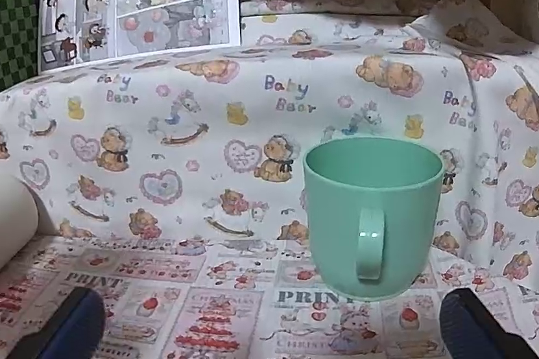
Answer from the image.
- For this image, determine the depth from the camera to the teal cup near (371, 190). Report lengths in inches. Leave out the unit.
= 8.1
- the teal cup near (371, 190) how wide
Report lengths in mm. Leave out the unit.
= 80
